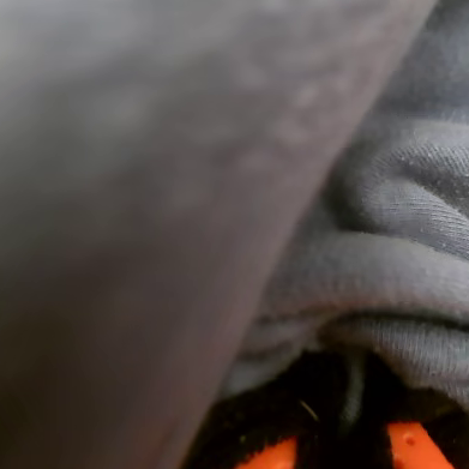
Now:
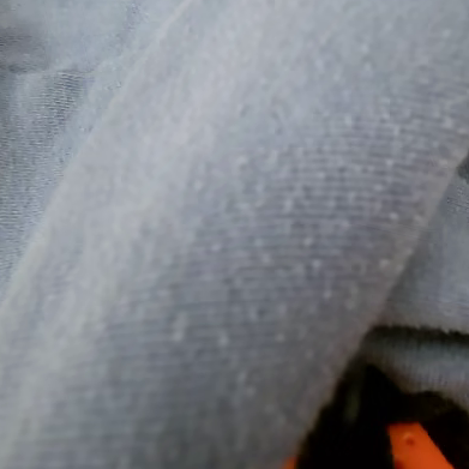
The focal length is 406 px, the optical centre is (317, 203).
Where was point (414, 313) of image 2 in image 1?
moved
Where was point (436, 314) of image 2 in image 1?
moved
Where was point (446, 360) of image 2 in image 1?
moved
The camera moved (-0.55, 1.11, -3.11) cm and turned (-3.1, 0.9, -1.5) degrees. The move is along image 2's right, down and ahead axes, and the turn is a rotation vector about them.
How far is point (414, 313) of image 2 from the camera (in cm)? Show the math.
Same point in image 1: it moved, so can't triangulate
Depth ≈ 7.1 cm
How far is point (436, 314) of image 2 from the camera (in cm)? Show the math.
Same point in image 1: it moved, so can't triangulate
Depth ≈ 7.1 cm
